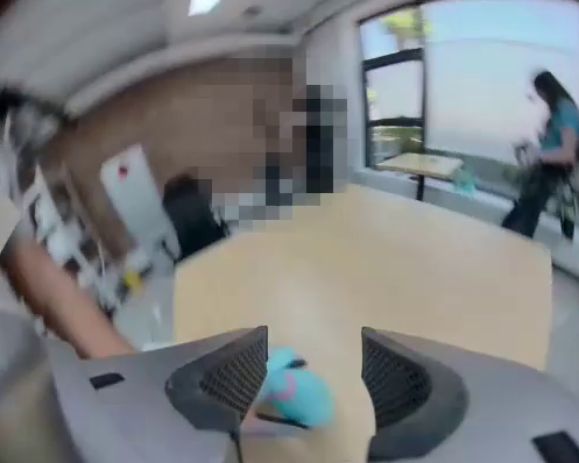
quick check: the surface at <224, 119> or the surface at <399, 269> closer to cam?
surface at <399, 269>

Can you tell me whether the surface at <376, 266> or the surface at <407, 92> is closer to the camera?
surface at <376, 266>

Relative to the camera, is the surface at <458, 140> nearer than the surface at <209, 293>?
no

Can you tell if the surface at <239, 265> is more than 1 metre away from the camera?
no

